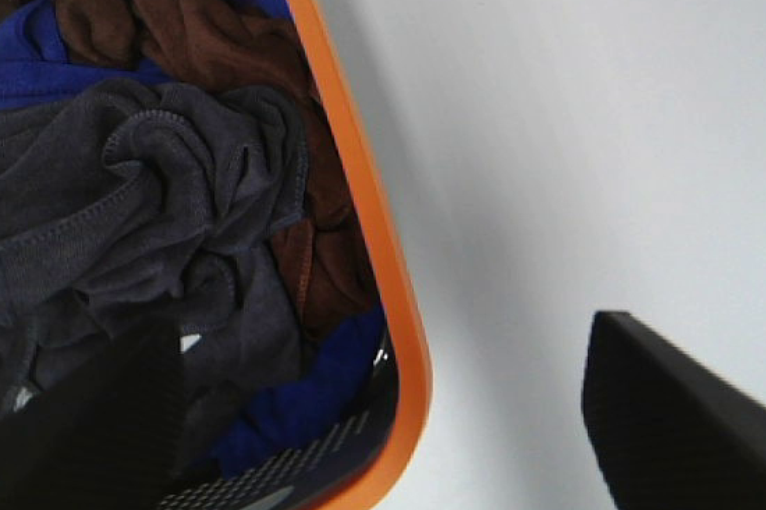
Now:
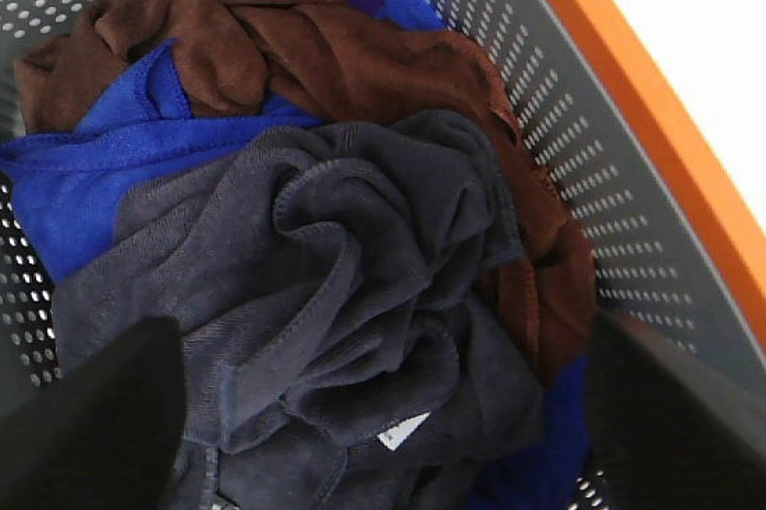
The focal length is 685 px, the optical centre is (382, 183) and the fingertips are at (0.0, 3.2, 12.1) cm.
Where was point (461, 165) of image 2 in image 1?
[245, 128]
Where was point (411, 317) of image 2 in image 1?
[194, 252]
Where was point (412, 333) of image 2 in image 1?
[202, 270]
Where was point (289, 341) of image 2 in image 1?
[56, 242]
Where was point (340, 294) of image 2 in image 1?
[118, 217]
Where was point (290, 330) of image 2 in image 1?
[54, 232]
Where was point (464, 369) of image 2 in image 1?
[240, 307]
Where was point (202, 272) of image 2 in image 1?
[36, 189]
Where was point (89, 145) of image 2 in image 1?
out of view
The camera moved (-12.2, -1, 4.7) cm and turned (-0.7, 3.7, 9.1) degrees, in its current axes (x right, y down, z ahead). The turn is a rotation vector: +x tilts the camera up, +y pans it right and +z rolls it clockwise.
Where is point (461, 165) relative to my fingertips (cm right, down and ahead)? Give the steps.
Same point in image 1: (245, 128)
Lens distortion: small
Corrected for the turn = (245, 128) rotated by (0.7, -3.7, -9.1) degrees = (191, 145)
Disparity in x = 191 - 461 = -270 px
Pixels from centre = 191 - 382 = -191 px
Depth = (focal length × move right - pixels from centre × move ahead) / disparity = (685 × (-12.2) - (-191) × 4.7) / (-270) = (-8357 - (-897.7)) / (-270) = -7459.3 / (-270) = 27.6 cm
Right of the camera = (x - centre x) × depth / focal length = (461 - 382) × 27.6 / 685 = 3.2 cm
Down from the camera = (y - centre y) × depth / focal length = (165 - 183) × 27.6 / 685 = -0.7 cm
Offset = (right, down, depth) - fingertips = (3.2, -0.7, 27.6) - (0.0, 3.2, 12.1) = (3.2, -3.9, 15.5) cm
If I closed now, would that point be between the fingertips? no
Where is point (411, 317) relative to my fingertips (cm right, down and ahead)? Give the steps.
Same point in image 1: (194, 252)
Lens distortion: small
Corrected for the turn = (194, 252) rotated by (0.7, -3.7, -9.1) degrees = (159, 278)
Disparity in x = 159 - 411 = -252 px
Pixels from centre = 159 - 382 = -223 px
Depth = (focal length × move right - pixels from centre × move ahead) / disparity = (685 × (-12.2) - (-223) × 4.7) / (-252) = (-8357 - (-1048.1)) / (-252) = -7308.9 / (-252) = 29.0 cm
Right of the camera = (x - centre x) × depth / focal length = (411 - 382) × 29.0 / 685 = 1.2 cm
Down from the camera = (y - centre y) × depth / focal length = (317 - 183) × 29.0 / 685 = 5.7 cm
Offset = (right, down, depth) - fingertips = (1.2, 5.7, 29.0) - (0.0, 3.2, 12.1) = (1.2, 2.5, 16.9) cm
If I closed now, would that point be between the fingertips? no
